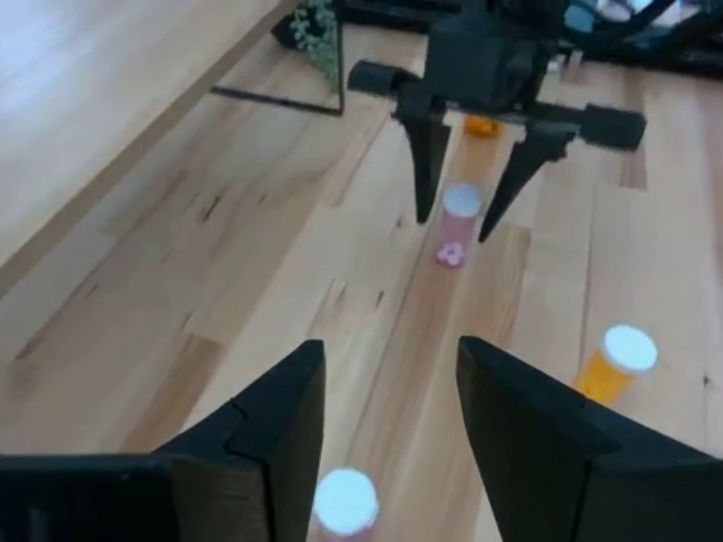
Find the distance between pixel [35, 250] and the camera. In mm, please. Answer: About 187 mm from the camera.
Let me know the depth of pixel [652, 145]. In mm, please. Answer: 470 mm or so.
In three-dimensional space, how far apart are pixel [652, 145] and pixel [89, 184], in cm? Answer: That's roughly 48.1 cm.
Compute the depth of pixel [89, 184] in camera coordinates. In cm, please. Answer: Pixel [89, 184] sits about 20.5 cm away.
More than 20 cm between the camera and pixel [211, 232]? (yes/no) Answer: Yes
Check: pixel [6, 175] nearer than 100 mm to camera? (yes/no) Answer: No
